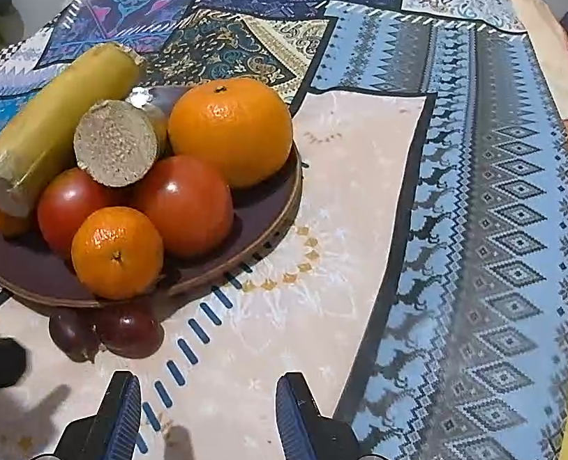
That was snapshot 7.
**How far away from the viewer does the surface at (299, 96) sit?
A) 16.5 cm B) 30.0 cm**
B

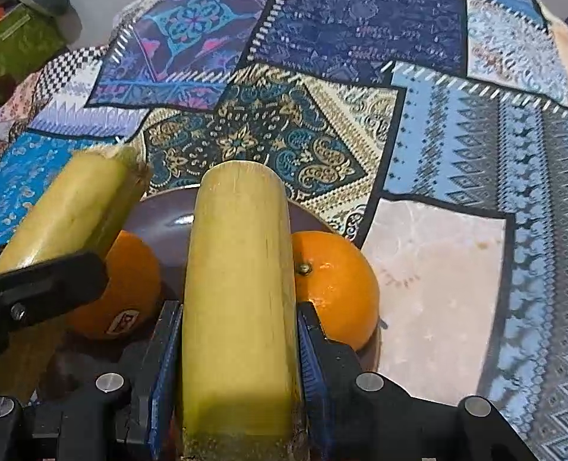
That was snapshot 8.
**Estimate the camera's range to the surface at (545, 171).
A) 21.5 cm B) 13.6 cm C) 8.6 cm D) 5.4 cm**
A

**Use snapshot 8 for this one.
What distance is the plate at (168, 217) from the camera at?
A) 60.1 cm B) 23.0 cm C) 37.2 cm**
B

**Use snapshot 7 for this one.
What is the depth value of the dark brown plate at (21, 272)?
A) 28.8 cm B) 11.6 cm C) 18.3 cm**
C

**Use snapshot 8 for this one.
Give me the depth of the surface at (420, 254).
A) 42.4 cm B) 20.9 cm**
B

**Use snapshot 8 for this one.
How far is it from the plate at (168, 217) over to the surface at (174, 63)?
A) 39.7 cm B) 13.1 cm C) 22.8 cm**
C

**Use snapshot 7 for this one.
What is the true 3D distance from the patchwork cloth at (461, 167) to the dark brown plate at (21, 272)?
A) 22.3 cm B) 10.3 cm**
A

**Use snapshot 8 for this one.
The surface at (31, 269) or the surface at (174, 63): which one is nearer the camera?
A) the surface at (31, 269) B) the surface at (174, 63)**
A

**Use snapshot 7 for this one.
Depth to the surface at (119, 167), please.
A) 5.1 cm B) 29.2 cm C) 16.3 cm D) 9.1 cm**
C

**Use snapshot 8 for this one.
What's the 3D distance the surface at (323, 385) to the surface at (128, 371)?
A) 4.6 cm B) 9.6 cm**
A

